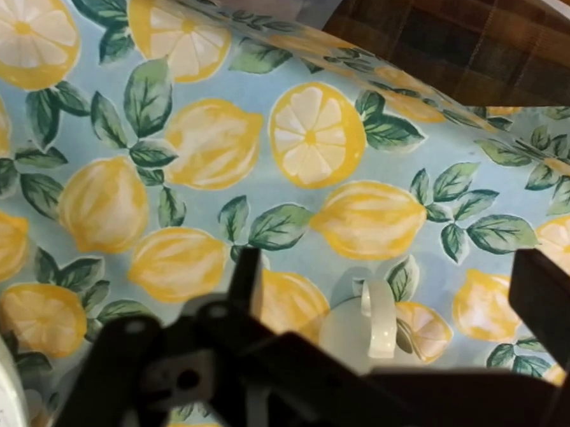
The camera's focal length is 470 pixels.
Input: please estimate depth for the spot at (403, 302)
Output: Roughly 399 millimeters from the viewpoint.
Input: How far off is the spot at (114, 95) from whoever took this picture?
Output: Somewhere near 353 millimeters.
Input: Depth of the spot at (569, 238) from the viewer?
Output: Its depth is about 368 millimeters.
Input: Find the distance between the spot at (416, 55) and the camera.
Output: Roughly 610 millimeters.
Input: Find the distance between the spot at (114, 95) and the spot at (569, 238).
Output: About 373 millimeters apart.
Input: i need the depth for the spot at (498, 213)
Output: The depth is 365 millimeters.
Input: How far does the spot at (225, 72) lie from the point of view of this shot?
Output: Around 341 millimeters.
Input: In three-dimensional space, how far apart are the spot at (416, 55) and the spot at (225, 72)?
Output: Around 362 millimeters.
